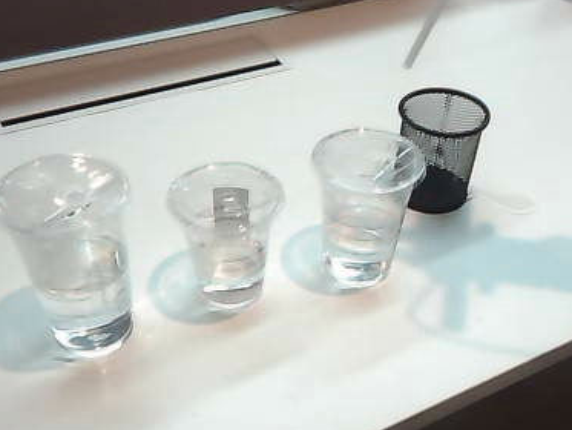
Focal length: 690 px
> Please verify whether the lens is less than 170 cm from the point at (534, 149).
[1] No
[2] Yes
2
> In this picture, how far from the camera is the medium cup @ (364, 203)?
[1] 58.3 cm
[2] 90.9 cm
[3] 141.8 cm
1
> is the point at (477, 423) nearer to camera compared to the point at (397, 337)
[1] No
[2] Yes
1
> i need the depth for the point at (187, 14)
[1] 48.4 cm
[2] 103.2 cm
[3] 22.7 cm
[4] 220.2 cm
2
